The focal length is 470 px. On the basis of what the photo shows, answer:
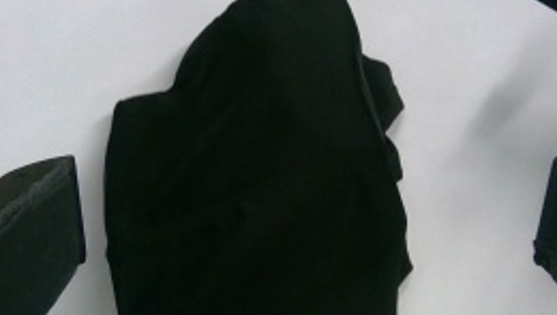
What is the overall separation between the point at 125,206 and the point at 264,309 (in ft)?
0.253

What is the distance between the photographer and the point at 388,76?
321mm

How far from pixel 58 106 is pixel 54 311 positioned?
123 millimetres

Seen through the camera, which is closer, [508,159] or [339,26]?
[339,26]

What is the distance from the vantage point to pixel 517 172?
33.4 centimetres

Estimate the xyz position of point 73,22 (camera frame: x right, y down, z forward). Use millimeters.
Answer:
(-142, -93, 315)

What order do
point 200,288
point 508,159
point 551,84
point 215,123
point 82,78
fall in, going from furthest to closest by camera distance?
point 551,84
point 508,159
point 82,78
point 215,123
point 200,288

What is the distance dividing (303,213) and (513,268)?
172mm

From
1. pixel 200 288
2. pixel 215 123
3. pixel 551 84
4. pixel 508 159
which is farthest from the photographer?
pixel 551 84

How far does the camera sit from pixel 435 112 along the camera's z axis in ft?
1.138

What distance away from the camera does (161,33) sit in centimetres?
32.8

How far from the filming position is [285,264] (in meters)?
0.188

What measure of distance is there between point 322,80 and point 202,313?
11.3 cm

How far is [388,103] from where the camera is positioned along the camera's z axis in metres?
0.315

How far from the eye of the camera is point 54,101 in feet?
0.908

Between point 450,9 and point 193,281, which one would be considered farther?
point 450,9

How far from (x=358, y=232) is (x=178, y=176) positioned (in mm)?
82

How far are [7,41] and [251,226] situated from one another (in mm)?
222

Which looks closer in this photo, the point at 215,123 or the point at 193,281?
the point at 193,281

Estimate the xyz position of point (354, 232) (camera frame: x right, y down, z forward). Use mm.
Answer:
(32, 32, 199)

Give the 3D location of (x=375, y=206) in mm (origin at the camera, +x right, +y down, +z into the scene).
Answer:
(41, 21, 199)

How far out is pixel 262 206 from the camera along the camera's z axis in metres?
0.188

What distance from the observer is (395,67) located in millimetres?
364
